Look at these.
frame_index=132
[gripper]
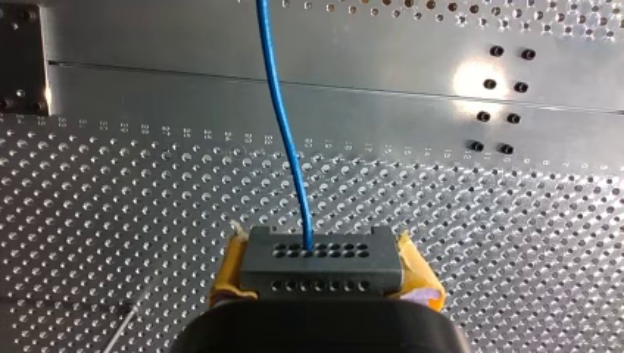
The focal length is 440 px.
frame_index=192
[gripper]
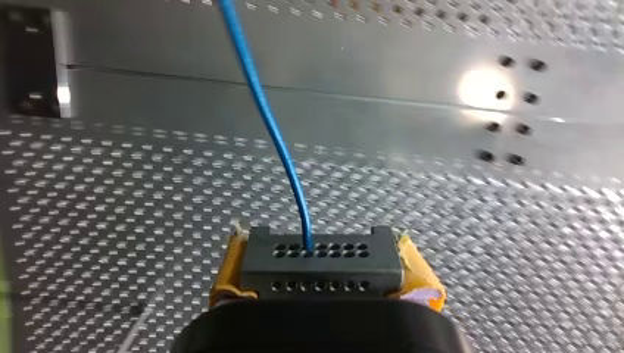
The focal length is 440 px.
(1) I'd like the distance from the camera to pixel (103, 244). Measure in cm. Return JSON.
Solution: {"answer_cm": 47.7}
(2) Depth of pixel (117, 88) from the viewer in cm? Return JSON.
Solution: {"answer_cm": 42.6}
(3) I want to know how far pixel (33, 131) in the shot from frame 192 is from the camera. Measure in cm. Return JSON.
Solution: {"answer_cm": 43.9}
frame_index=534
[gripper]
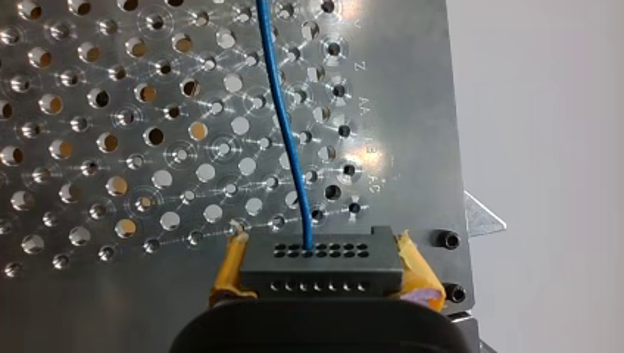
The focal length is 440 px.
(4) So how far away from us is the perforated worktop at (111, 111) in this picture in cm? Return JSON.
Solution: {"answer_cm": 20.1}
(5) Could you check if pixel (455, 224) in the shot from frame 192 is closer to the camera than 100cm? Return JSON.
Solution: {"answer": true}
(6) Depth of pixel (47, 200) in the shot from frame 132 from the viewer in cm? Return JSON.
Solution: {"answer_cm": 45.6}
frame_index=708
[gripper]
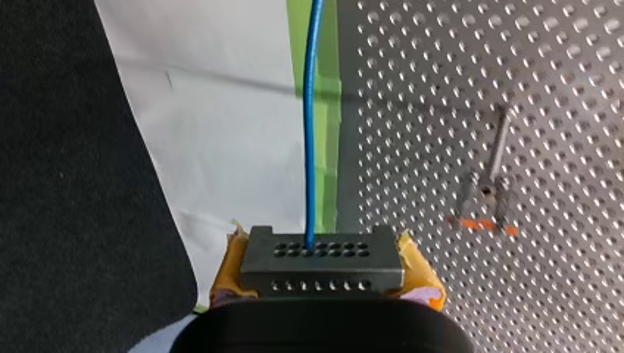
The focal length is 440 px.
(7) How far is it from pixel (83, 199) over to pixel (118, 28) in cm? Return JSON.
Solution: {"answer_cm": 23.9}
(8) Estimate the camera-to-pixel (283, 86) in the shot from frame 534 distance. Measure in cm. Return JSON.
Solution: {"answer_cm": 21.5}
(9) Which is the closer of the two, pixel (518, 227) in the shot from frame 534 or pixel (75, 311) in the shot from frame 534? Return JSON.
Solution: {"answer": "pixel (75, 311) in the shot from frame 534"}
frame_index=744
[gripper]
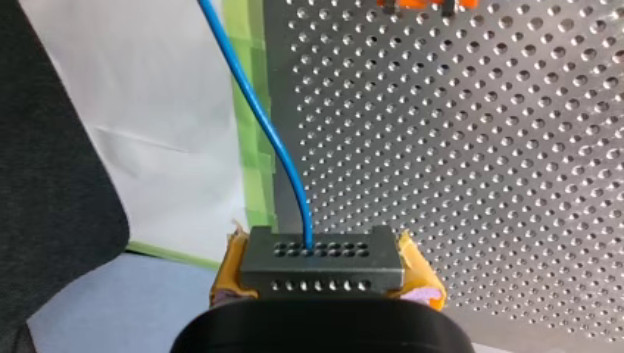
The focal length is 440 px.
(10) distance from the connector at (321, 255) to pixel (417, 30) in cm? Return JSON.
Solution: {"answer_cm": 28.7}
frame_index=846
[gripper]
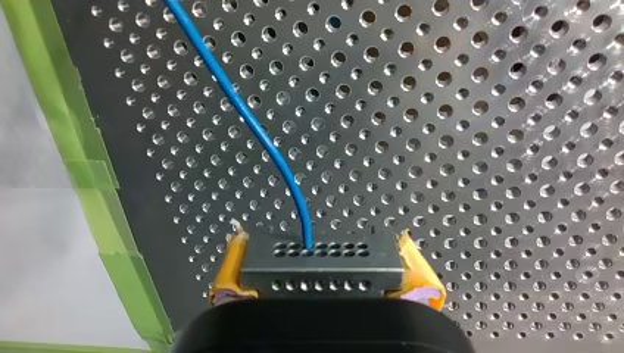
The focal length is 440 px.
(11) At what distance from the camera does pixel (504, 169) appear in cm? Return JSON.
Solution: {"answer_cm": 28.3}
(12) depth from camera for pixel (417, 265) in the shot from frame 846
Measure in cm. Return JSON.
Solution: {"answer_cm": 11.7}
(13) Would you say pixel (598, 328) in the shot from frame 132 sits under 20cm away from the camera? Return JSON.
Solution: {"answer": false}
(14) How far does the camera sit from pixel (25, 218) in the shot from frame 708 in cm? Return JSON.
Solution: {"answer_cm": 56.0}
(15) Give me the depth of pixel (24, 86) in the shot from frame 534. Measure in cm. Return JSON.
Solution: {"answer_cm": 19.3}
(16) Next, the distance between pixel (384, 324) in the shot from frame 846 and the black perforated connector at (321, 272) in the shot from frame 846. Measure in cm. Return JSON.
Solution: {"answer_cm": 3.0}
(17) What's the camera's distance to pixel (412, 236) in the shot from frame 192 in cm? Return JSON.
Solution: {"answer_cm": 47.0}
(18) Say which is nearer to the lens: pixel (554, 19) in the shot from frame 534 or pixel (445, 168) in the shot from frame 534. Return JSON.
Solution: {"answer": "pixel (445, 168) in the shot from frame 534"}
